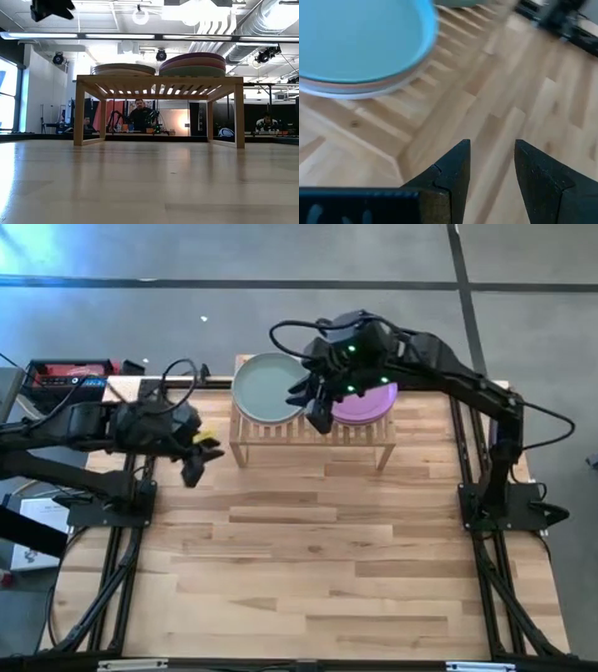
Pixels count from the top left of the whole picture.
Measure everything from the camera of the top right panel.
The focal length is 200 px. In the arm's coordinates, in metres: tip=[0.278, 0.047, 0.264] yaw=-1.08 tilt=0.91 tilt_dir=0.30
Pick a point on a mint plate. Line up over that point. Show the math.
Mint plate: pixel (345, 38)
Where the gripper would land: (445, 207)
Error right in the picture ≈ -0.147 m
Error up in the picture ≈ 0.154 m
Picture right, in the arm's axes = (cos(yaw), sin(yaw)) = (cos(-1.08), sin(-1.08)) = (0.471, -0.882)
Picture up, in the arm's axes = (-sin(yaw), cos(yaw)) = (0.882, 0.471)
Move = error right × picture right + error up × picture up = -0.147 × (0.471, -0.882) + 0.154 × (0.882, 0.471) = (0.067, 0.202) m
New position = tip + move = (0.278, 0.047) + (0.067, 0.202) = (0.345, 0.249) m
Length of the move = √(0.067² + 0.202²) = 0.213 m
Already lined up (within 0.02 m)? 0.213 ≥ 0.02, so no
